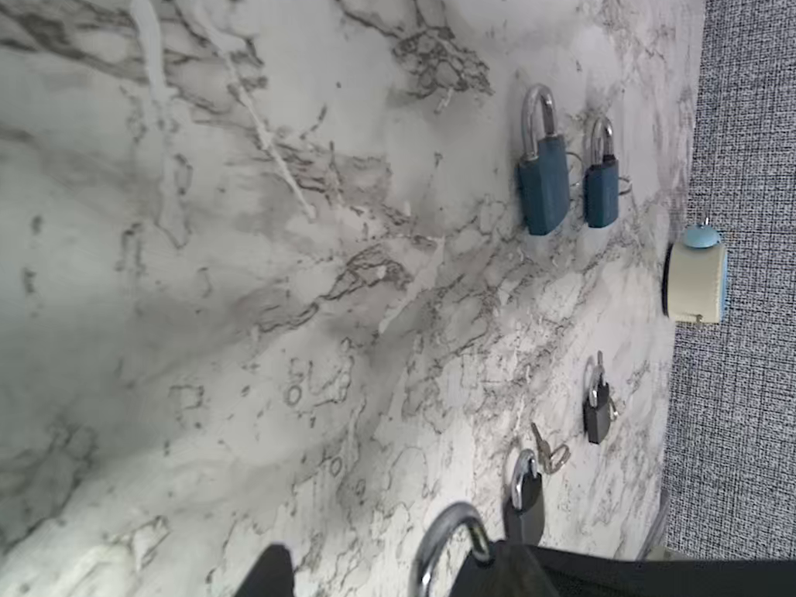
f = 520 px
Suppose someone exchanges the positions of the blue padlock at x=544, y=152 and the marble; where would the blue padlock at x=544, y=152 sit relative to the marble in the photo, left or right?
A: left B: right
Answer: A: left
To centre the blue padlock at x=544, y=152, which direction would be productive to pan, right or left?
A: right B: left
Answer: A: right
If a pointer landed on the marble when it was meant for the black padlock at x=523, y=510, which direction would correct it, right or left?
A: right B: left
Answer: A: right
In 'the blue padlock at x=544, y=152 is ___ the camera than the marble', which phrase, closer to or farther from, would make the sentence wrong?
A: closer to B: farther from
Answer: A: closer to
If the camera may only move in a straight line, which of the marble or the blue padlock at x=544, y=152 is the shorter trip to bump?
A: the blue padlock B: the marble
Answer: B: the marble
